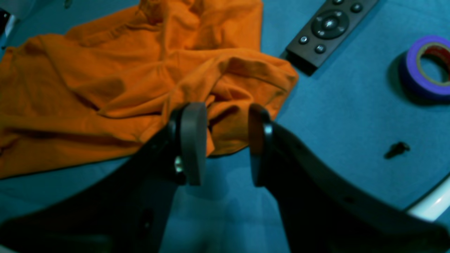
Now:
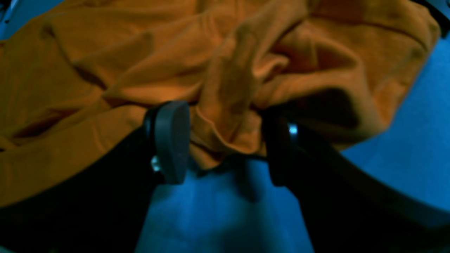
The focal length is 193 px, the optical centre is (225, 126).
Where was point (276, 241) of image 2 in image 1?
[210, 209]
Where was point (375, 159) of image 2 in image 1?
hidden
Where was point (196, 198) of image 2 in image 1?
hidden
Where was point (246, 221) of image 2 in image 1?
[192, 198]
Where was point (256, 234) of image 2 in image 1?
[198, 206]
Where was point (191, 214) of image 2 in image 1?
hidden
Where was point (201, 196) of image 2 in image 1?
hidden
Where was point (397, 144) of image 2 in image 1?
hidden
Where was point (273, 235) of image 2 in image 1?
[208, 205]
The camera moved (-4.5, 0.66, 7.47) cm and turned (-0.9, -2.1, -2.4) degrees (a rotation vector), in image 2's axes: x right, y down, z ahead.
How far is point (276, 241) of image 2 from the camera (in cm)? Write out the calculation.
Match in image 1: (210, 209)
Lens distortion: small
Corrected for the turn = (210, 209) rotated by (0.9, 2.1, 2.4) degrees = (214, 205)
Parallax in x = 214 − 276 = -62 px
Pixels from centre = 214 − 225 = -11 px
Depth = (focal length × move right − pixels from centre × move ahead) ÷ parallax = (193 × (-4.5) − (-11) × 7.47) ÷ (-62) = (-868.5 − (-82.17)) ÷ (-62) = -786.33 ÷ (-62) = 12.7 cm
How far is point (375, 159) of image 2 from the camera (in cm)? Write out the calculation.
Match in image 1: hidden, so can't triangulate
Depth ≈ 11.4 cm
